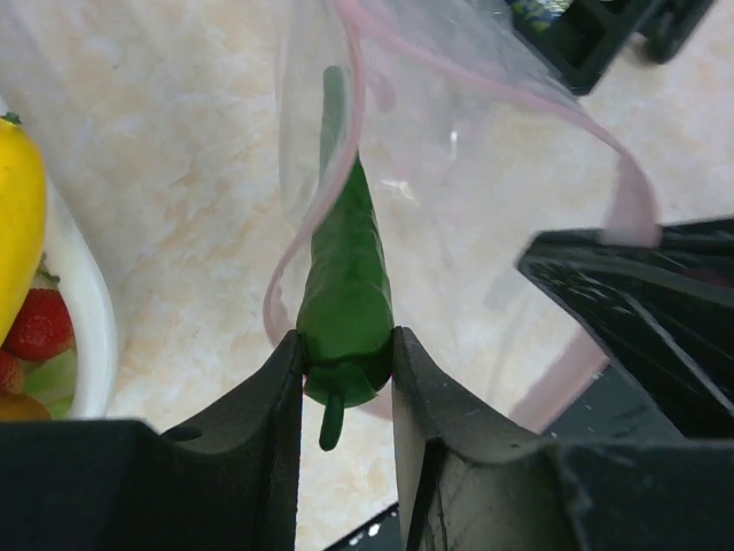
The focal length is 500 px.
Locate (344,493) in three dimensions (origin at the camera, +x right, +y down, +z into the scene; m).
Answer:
(-0.018, 0.174, 0.395)

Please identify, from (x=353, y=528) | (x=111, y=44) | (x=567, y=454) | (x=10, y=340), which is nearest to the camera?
(x=567, y=454)

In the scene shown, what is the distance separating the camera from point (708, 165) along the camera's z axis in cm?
45.8

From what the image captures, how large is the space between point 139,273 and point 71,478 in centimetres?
35.8

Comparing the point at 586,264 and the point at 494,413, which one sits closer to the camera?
the point at 494,413

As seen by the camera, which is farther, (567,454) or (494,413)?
(494,413)

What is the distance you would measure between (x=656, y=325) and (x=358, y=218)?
10.1 cm

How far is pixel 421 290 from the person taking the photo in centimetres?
38.4

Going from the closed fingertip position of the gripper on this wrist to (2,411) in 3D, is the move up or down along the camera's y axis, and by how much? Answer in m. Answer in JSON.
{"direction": "down", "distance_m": 0.035}

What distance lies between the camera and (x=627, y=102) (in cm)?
43.9

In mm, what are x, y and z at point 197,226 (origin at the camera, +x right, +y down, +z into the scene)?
(-126, -36, 366)

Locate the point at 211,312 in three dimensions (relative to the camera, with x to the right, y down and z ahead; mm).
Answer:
(-117, 28, 370)

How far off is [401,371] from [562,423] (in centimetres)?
36.8

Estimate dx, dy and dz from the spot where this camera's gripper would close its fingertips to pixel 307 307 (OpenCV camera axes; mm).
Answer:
(-13, -10, 1)

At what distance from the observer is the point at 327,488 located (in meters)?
0.392

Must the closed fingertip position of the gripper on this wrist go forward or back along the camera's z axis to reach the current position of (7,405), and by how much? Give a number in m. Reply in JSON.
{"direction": "forward", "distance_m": 0.045}

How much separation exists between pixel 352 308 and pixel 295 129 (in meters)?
0.268

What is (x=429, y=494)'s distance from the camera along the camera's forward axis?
0.242 feet

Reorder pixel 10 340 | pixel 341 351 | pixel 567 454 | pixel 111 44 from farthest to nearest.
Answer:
pixel 111 44
pixel 10 340
pixel 341 351
pixel 567 454

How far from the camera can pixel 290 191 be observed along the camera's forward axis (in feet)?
1.244

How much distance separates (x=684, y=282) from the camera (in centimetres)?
12.7

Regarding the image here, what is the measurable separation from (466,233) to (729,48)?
31.3 centimetres

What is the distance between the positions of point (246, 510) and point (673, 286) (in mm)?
121

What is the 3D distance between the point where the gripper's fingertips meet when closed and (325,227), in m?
0.051

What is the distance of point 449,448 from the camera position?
6.4cm

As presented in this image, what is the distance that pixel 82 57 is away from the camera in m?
0.346

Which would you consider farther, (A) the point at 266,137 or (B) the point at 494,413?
(A) the point at 266,137
